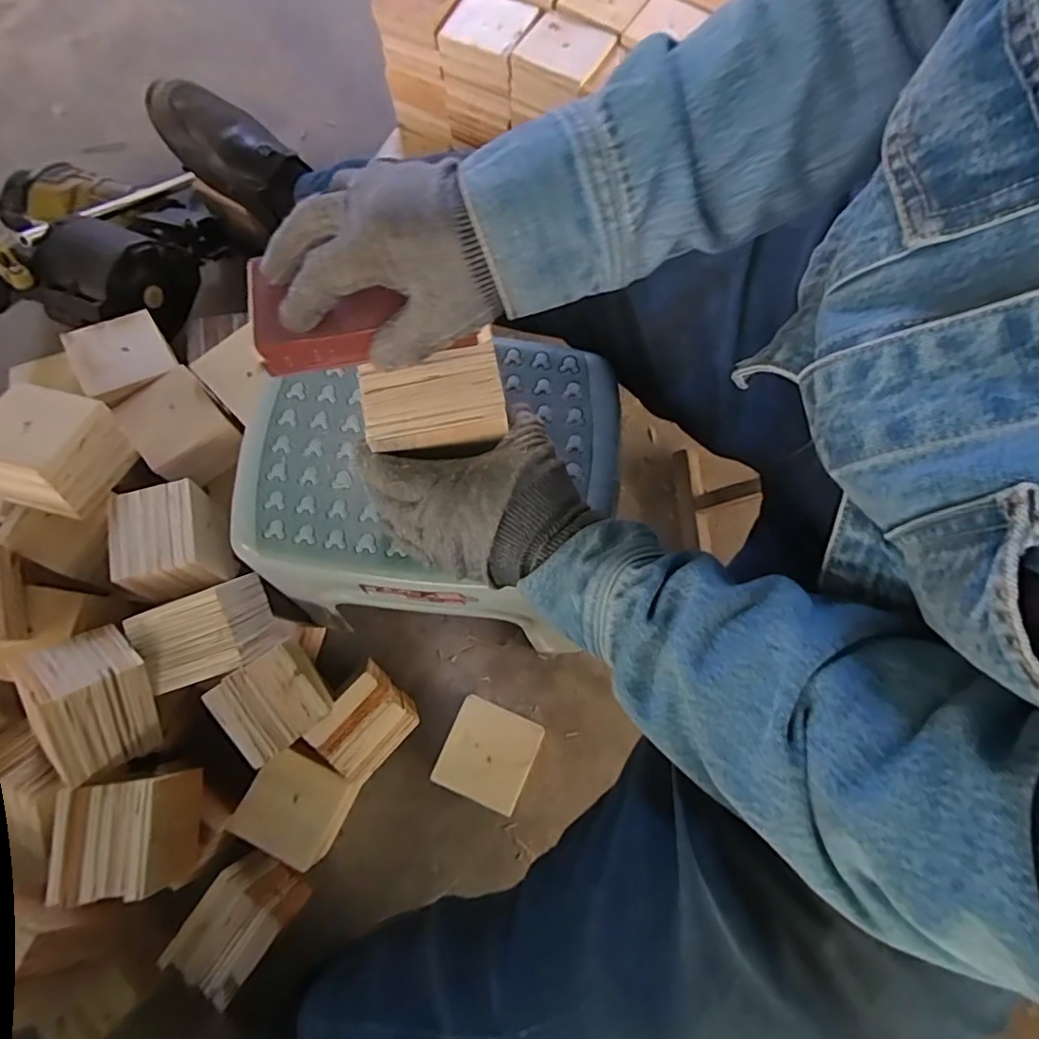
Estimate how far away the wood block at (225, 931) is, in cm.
63.4
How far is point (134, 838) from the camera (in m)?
0.511
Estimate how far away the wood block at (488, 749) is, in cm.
66.6
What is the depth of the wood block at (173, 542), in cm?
61.5
